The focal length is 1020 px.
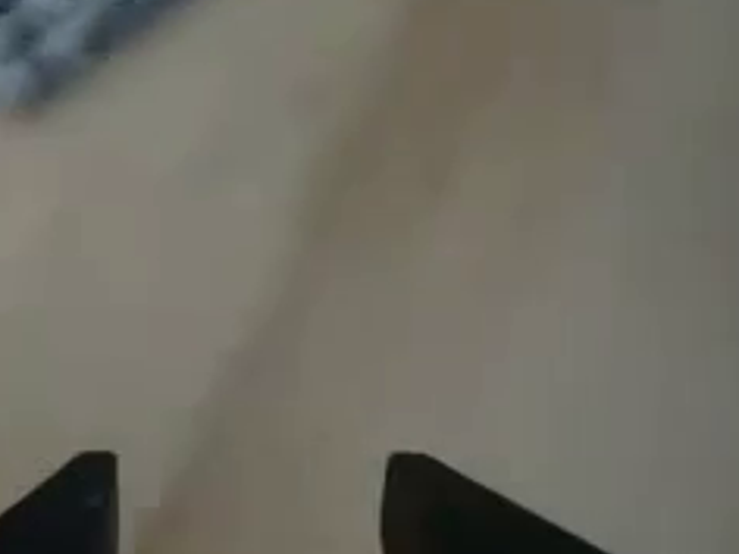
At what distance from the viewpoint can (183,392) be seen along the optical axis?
17.9 centimetres

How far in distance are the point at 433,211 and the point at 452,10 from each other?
44 mm

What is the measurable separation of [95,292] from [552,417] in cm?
8.7

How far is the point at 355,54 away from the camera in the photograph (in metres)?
0.207

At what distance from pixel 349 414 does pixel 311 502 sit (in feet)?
0.057

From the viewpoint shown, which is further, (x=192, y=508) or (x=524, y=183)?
(x=524, y=183)

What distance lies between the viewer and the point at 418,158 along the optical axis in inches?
8.02

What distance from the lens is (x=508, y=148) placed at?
0.687ft

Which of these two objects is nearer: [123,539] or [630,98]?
[123,539]

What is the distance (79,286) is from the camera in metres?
0.179

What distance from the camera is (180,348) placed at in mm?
181

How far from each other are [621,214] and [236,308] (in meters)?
0.079

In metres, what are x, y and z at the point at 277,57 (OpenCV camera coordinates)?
(-0.019, -0.043, 0.202)

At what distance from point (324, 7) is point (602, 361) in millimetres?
87

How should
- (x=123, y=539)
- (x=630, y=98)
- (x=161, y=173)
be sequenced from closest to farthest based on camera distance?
(x=123, y=539) → (x=161, y=173) → (x=630, y=98)

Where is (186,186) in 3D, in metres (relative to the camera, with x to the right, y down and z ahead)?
(-0.035, -0.017, 0.190)

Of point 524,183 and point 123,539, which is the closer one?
point 123,539

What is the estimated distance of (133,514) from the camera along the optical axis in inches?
6.69

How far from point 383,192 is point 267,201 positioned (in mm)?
23

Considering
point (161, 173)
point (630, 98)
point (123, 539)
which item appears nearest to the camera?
point (123, 539)

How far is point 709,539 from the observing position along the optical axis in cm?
19.7

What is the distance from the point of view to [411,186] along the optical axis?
0.202m

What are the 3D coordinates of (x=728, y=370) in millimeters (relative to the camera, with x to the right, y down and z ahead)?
(66, 18, 207)
